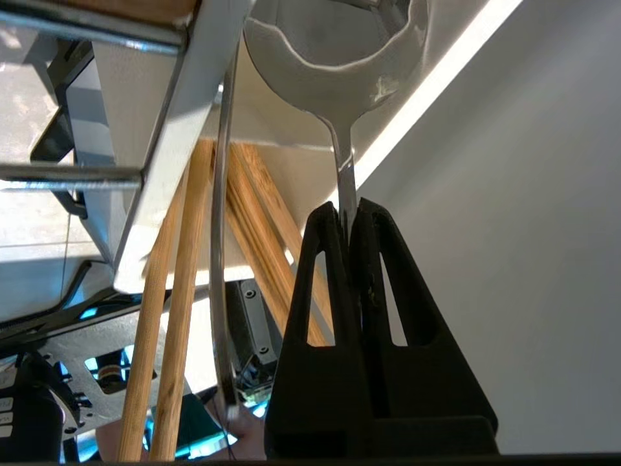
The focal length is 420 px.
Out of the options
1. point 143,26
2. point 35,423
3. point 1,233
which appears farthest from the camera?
point 1,233

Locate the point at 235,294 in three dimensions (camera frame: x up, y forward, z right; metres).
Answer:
(-0.067, 0.450, -0.081)

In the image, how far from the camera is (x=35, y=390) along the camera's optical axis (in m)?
0.388

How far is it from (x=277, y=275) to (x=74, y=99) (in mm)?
453

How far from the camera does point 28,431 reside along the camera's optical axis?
1.195 feet

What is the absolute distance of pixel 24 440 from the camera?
357 mm

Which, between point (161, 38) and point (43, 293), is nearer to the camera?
point (161, 38)

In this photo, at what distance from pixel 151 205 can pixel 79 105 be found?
1.529 ft

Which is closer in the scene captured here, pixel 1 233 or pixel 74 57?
pixel 74 57

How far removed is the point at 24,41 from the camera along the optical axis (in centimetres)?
67.2

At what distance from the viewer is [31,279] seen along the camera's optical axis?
1.234 meters

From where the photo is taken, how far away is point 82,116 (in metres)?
0.518

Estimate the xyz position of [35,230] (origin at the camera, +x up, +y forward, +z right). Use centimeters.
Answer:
(0.5, 105.9, -69.5)

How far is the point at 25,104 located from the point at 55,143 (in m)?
0.287

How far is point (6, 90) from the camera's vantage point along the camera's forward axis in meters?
0.728

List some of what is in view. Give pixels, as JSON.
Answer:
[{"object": "spoon", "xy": [337, 85]}, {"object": "chopsticks", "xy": [174, 304]}]

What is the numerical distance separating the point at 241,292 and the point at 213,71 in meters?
0.363

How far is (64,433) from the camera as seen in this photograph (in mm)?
434
